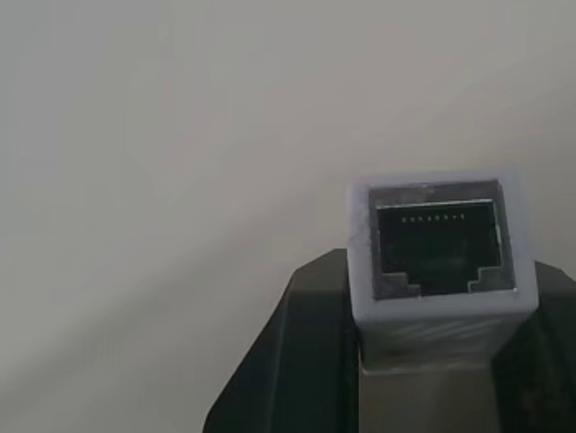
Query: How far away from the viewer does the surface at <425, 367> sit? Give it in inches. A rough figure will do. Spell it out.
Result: Three inches
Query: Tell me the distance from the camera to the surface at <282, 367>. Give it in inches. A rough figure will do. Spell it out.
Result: Three inches
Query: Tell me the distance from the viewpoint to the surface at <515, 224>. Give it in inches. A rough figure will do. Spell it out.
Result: Three inches
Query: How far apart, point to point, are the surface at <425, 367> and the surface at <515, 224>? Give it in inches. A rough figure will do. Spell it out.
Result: One inch
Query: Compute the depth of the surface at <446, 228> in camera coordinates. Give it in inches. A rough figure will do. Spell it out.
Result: Three inches
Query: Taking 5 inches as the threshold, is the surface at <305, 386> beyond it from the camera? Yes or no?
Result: No
